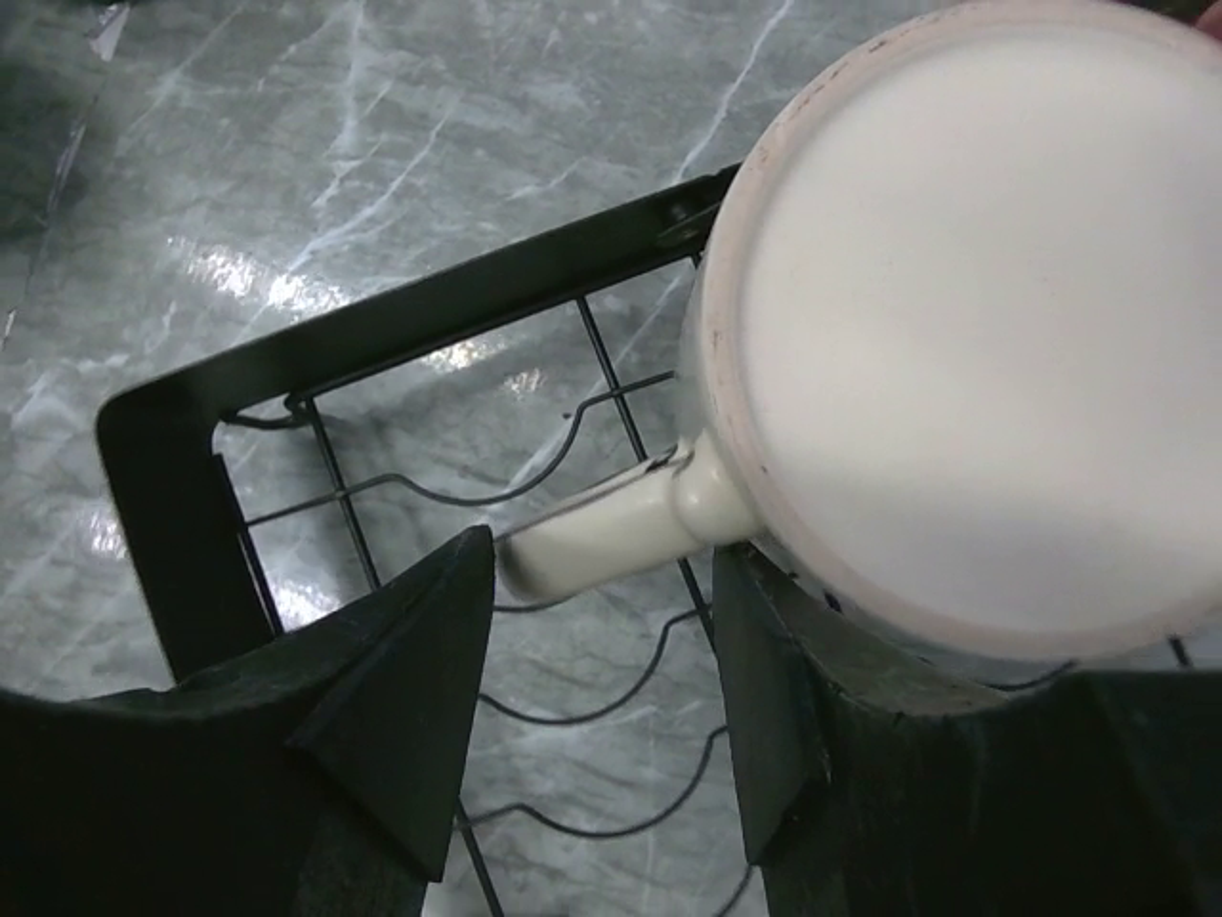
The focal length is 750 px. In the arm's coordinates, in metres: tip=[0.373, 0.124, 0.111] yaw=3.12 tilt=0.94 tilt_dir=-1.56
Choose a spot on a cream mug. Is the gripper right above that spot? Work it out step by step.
Cream mug: pixel (951, 342)
Spot straight below the gripper: (598, 547)
Offset right in the image: about 0.056 m
Offset up in the image: about 0.033 m
Image right, in the arm's axes = (cos(yaw), sin(yaw)) = (cos(3.12), sin(3.12)) = (-1.000, 0.022)
Image up, in the arm's axes = (-sin(yaw), cos(yaw)) = (-0.022, -1.000)
Move = offset right * image right + offset up * image up = 0.056 * (-1.000, 0.022) + 0.033 * (-0.022, -1.000) = (-0.057, -0.032) m
Target = tip + move = (0.373, 0.124) + (-0.057, -0.032) = (0.316, 0.092) m
Distance to move = sqrt((-0.057)^2 + (-0.032)^2) = 0.065 m
Lined up (within 0.02 m)? 0.065 >= 0.02, so no
